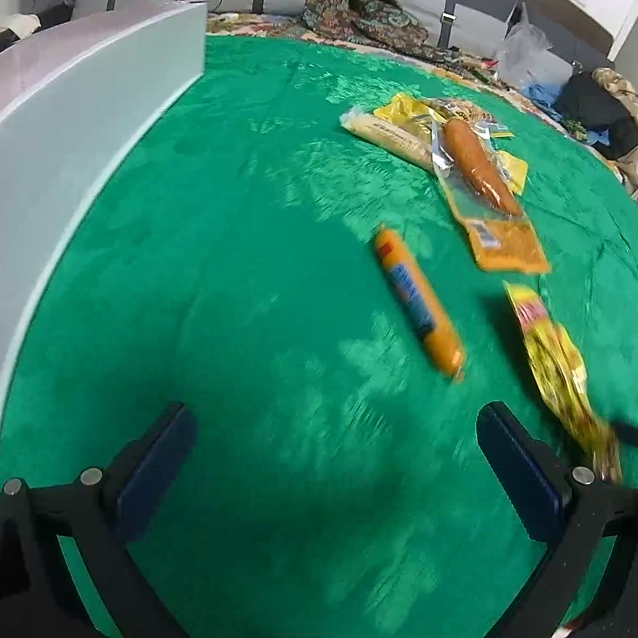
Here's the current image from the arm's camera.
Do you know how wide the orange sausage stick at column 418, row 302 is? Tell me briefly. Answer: Roughly 1.9 cm.
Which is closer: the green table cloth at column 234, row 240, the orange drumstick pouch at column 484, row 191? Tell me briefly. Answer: The green table cloth.
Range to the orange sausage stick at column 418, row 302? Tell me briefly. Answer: About 17.5 cm.
